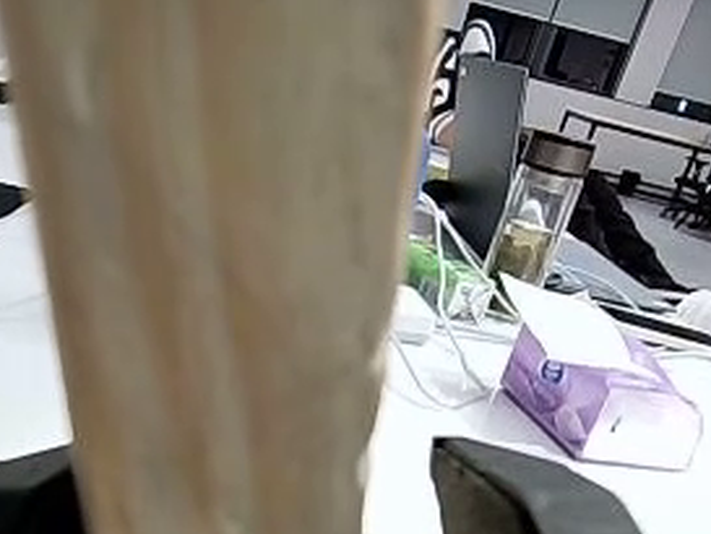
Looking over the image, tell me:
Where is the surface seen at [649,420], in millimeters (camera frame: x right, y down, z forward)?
(204, 109, 566)

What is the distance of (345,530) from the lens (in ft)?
0.217

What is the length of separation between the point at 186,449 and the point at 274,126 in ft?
0.084

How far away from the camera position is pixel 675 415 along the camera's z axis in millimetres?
574

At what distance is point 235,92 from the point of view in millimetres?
56

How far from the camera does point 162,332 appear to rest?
59mm

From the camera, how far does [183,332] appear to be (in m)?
0.059

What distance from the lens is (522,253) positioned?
0.838m

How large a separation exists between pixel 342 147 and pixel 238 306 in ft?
0.045

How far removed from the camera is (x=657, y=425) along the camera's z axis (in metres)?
0.570

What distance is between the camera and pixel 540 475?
79 mm

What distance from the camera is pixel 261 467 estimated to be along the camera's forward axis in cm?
6.3

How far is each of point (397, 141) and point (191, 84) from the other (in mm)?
15

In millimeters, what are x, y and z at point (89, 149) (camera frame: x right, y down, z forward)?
(-19, -8, 56)

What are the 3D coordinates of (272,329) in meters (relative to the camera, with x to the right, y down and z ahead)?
(-0.006, 0.005, 0.060)
